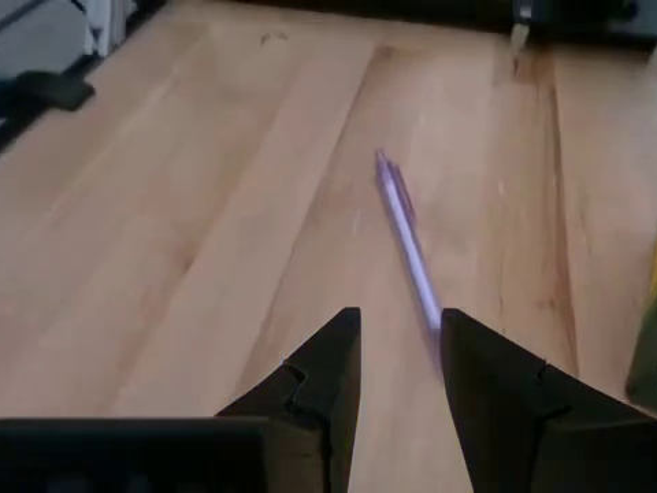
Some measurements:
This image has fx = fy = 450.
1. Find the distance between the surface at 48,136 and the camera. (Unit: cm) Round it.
29
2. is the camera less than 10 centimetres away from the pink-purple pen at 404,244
no
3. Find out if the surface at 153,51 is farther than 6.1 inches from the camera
yes
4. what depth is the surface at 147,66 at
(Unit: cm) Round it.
34
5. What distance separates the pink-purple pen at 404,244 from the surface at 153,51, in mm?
258
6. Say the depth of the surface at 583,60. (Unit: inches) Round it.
13
